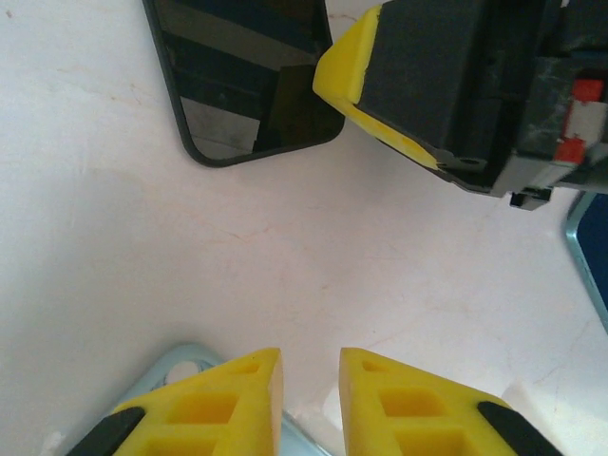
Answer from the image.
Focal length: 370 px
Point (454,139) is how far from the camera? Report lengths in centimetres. Roughly 11.5 cm.
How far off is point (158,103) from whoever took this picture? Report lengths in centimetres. Approximately 14.2 cm.
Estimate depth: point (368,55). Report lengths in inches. It's roughly 5.0 in from the lens.
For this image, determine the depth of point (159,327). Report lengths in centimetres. Point (159,327) sits about 14.8 cm away.
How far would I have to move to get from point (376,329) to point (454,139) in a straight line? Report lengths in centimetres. They're about 12.0 cm apart.
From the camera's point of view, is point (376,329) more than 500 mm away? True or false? False.
